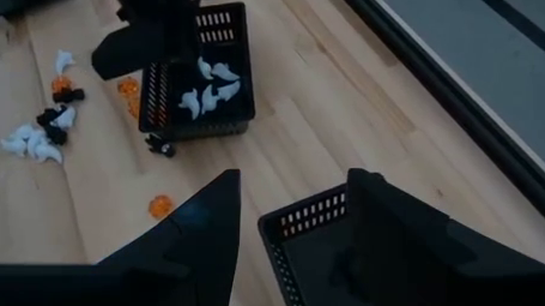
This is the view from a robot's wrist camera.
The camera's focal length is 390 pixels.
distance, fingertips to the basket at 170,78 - 14.2 inches
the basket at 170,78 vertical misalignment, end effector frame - down 2.4 inches
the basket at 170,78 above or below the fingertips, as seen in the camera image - above
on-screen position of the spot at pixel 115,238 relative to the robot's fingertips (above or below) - below
